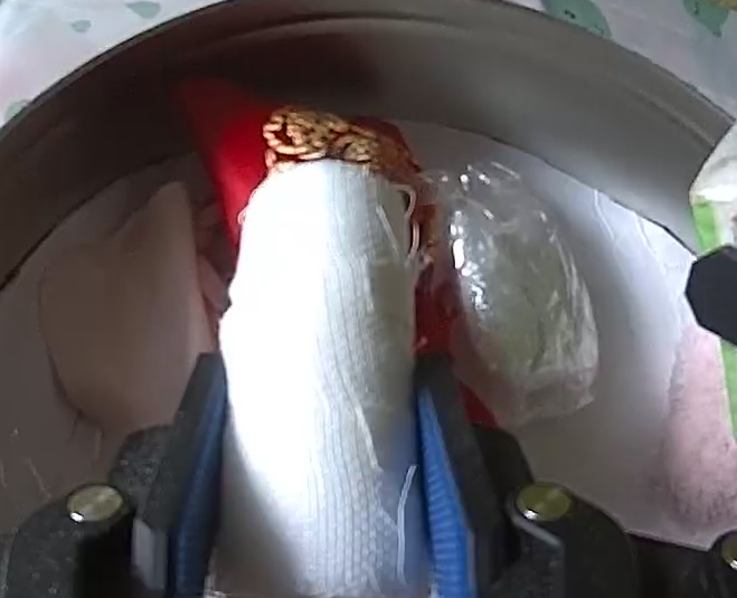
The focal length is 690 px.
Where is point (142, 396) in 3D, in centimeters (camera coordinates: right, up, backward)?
(-5.2, -2.4, -15.4)

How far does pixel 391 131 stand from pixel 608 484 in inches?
5.17

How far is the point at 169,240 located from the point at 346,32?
8.4 cm

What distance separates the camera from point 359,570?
9.3 cm

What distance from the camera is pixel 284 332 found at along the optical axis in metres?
0.106

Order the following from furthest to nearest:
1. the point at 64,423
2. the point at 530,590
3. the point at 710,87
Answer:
the point at 710,87 → the point at 64,423 → the point at 530,590

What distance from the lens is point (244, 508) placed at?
0.095 metres

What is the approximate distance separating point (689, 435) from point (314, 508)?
12.8 centimetres

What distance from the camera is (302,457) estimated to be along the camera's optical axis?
0.314 ft

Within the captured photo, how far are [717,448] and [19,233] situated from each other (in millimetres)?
191

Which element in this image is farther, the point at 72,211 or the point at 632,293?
the point at 632,293

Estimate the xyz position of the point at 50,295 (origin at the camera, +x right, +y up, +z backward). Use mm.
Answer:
(-83, -1, -166)

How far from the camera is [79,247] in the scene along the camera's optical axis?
175mm

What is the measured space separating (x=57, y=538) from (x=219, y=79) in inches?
5.32

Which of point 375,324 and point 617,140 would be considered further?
point 617,140

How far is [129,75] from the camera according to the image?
0.506ft

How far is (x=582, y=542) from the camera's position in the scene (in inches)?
3.00

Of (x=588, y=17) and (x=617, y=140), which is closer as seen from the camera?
(x=617, y=140)

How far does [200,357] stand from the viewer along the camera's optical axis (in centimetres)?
11.4

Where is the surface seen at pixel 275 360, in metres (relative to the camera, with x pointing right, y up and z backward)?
(-0.014, -0.010, -0.104)

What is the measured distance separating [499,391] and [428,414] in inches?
2.64

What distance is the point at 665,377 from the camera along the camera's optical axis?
8.48 inches

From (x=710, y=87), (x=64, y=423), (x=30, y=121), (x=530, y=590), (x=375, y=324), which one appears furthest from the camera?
(x=710, y=87)
